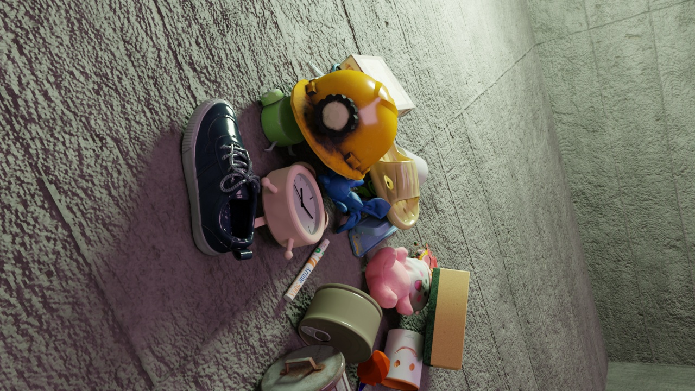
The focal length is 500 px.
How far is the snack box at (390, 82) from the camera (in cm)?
106.3
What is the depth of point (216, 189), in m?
0.654
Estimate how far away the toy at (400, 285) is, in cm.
106.6
